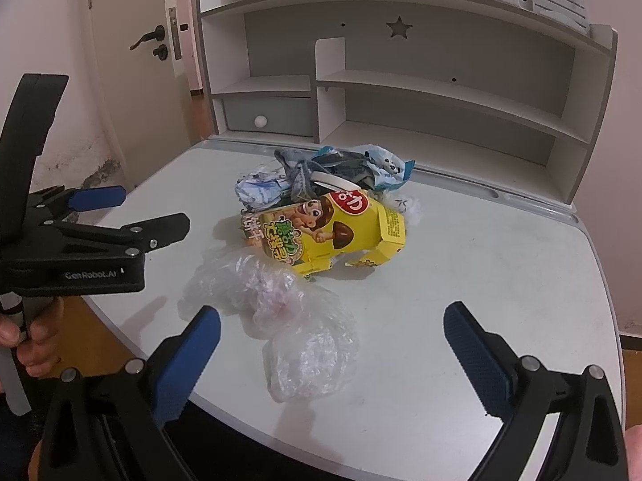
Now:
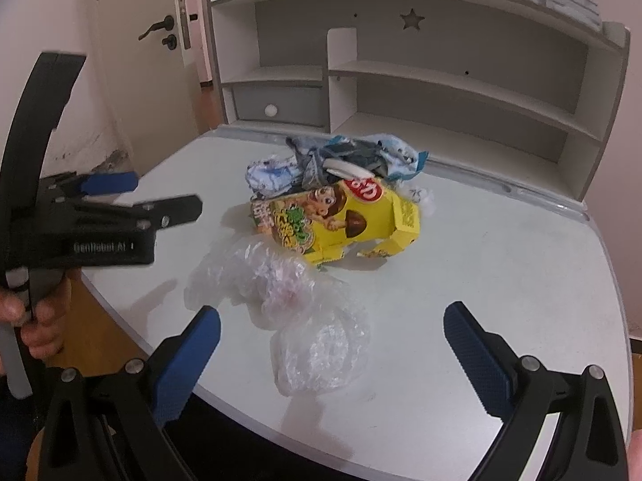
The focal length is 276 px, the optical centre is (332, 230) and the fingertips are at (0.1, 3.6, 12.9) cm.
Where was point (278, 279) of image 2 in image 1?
[268, 290]
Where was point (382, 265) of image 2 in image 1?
[370, 274]
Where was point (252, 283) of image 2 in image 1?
[243, 295]
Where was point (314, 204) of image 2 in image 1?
[302, 217]
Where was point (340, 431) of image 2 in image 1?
[332, 436]
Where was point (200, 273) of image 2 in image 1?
[193, 285]
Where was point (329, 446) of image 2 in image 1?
[323, 450]
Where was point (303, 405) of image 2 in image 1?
[296, 411]
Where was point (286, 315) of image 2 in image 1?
[276, 324]
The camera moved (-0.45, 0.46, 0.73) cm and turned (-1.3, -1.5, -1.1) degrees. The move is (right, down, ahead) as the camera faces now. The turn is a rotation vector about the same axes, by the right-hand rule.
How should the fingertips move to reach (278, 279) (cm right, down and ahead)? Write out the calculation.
In image 1: (268, 290)
Lens distortion: small
Without the rotation = (268, 290) rotated by (1.3, 1.5, 1.1) degrees = (275, 282)
Shift in x = 275 − 278 = -3 px, too small to triangulate
Depth by eye ≈ 22.3 cm
Right of the camera = (x − centre x) × depth ÷ focal length = (278 − 332) × 22.3 ÷ 276 = -4.4 cm
Down from the camera = (y − centre y) × depth ÷ focal length = (279 − 230) × 22.3 ÷ 276 = 4.0 cm
From the fingertips = (right, down, depth) − fingertips = (-4.4, 4.0, 22.3) − (0.1, 3.6, 12.9) = (-4.5, 0.4, 9.4) cm
Between the fingers? no
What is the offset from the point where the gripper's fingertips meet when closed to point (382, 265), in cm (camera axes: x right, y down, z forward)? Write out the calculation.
In image 1: (370, 274)
Lens distortion: small
Without the rotation = (370, 274) rotated by (1.3, 1.5, 1.1) degrees = (376, 269)
Shift in x = 376 − 382 = -6 px, too small to triangulate
Depth by eye ≈ 27.0 cm
Right of the camera = (x − centre x) × depth ÷ focal length = (382 − 332) × 27.0 ÷ 276 = 4.9 cm
Down from the camera = (y − centre y) × depth ÷ focal length = (265 − 230) × 27.0 ÷ 276 = 3.4 cm
From the fingertips = (right, down, depth) − fingertips = (4.9, 3.4, 27.0) − (0.1, 3.6, 12.9) = (4.8, -0.2, 14.1) cm
Between the fingers? no
